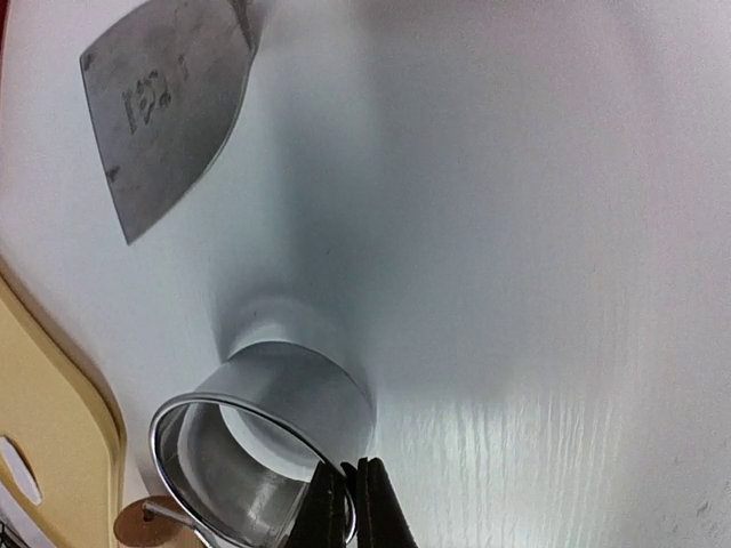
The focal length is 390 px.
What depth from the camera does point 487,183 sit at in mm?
95

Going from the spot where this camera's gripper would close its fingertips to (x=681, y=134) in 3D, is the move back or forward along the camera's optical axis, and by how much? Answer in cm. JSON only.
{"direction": "back", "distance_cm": 1.8}

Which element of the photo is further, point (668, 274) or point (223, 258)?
point (223, 258)

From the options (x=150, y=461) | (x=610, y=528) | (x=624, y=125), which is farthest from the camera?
(x=150, y=461)

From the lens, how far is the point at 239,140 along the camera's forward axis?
0.370 ft

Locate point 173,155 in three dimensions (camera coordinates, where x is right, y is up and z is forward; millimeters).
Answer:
(-63, 41, 121)

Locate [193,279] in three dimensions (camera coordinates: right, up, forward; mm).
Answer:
(-57, -1, 129)

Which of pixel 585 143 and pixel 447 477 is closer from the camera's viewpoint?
pixel 585 143

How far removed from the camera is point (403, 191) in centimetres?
10.2

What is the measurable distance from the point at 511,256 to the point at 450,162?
29 mm

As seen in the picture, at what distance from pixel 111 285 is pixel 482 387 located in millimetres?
147

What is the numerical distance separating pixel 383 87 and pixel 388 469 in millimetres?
119

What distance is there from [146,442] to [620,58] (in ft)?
0.772

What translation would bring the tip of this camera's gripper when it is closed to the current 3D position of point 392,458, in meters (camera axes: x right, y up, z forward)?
(0.009, -0.010, 0.027)

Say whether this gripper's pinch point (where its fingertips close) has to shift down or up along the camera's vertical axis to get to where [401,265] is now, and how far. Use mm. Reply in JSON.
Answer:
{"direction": "up", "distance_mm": 54}

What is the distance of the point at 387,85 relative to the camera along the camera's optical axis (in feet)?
0.318

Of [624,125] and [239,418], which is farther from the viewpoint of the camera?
[239,418]

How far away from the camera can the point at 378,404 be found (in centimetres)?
11.8

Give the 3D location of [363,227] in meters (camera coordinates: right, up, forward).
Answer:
(0.002, 0.013, 0.108)

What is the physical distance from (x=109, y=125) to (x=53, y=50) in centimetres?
7.3

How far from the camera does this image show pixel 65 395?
0.176m

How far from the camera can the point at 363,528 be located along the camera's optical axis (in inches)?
2.65

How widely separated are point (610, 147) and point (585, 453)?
9.1 cm

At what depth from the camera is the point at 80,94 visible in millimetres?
130

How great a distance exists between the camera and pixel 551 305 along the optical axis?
9.7cm

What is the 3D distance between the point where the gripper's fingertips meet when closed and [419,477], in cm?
3.6

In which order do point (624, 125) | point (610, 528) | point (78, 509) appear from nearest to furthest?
point (624, 125)
point (610, 528)
point (78, 509)
